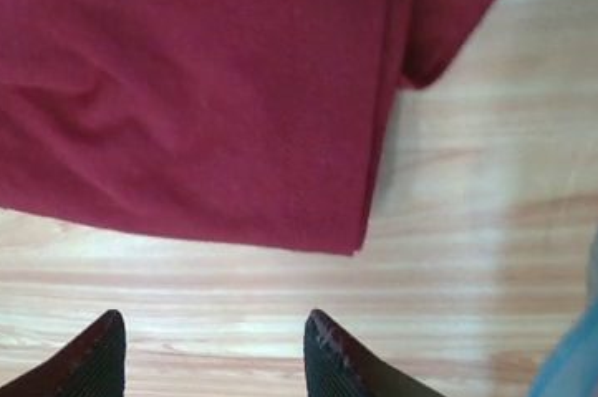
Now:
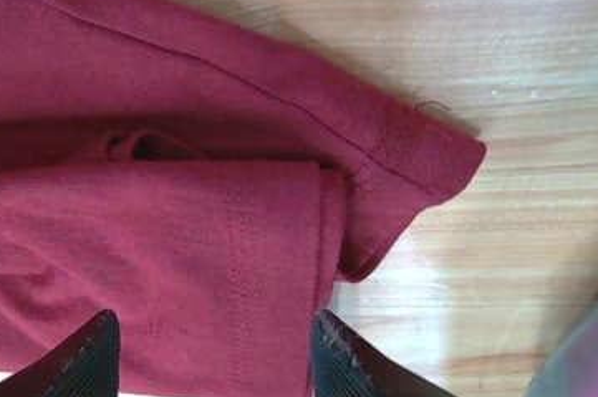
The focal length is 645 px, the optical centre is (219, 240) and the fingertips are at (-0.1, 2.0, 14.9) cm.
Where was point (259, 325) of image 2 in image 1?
[314, 139]
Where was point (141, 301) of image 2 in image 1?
[190, 117]
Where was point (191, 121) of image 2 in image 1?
out of view
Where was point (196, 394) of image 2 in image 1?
[244, 237]
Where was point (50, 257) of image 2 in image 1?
[99, 62]
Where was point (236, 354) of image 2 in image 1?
[288, 180]
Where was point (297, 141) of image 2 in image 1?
out of view
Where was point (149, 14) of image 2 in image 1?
out of view
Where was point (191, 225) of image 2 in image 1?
[248, 10]
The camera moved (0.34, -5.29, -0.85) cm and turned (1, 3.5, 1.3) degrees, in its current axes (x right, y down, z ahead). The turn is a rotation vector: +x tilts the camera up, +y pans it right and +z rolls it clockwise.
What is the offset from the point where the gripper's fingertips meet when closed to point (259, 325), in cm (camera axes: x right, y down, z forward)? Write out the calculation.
In image 1: (314, 139)
Lens distortion: small
Without the rotation = (314, 139) rotated by (-1, -3.5, -1.3) degrees = (272, 150)
Shift in y = 150 - 325 = -175 px
Pixels from centre = 150 - 240 = -90 px
Depth = (focal length * move down - pixels from centre * move ahead) / shift = (645 * (-5.29) - (-90) * (-0.85)) / (-175) = (-3412.05 - 76.5) / (-175) = -3488.55 / (-175) = 19.9 cm
Right of the camera = (x - centre x) * depth / focal length = (259 - 219) * 19.9 / 645 = 1.2 cm
Down from the camera = (y - centre y) * depth / focal length = (325 - 240) * 19.9 / 645 = 2.6 cm
Offset = (right, down, depth) - fingertips = (1.2, 2.6, 19.9) - (-0.1, 2.0, 14.9) = (1.3, 0.6, 5.0) cm
Is that point where the fingertips would close? no
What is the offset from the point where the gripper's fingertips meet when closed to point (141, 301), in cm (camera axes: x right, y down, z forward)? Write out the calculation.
In image 1: (190, 117)
Lens distortion: small
Without the rotation = (190, 117) rotated by (-1, -3.5, -1.3) degrees = (148, 129)
Shift in y = 129 - 301 = -172 px
Pixels from centre = 129 - 240 = -111 px
Depth = (focal length * move down - pixels from centre * move ahead) / shift = (645 * (-5.29) - (-111) * (-0.85)) / (-172) = (-3412.05 - 94.35) / (-172) = -3506.4 / (-172) = 20.4 cm
Right of the camera = (x - centre x) * depth / focal length = (141 - 219) * 20.4 / 645 = -2.5 cm
Down from the camera = (y - centre y) * depth / focal length = (301 - 240) * 20.4 / 645 = 1.9 cm
Offset = (right, down, depth) - fingertips = (-2.5, 1.9, 20.4) - (-0.1, 2.0, 14.9) = (-2.4, -0.1, 5.5) cm
Is that point where the fingertips would close? no
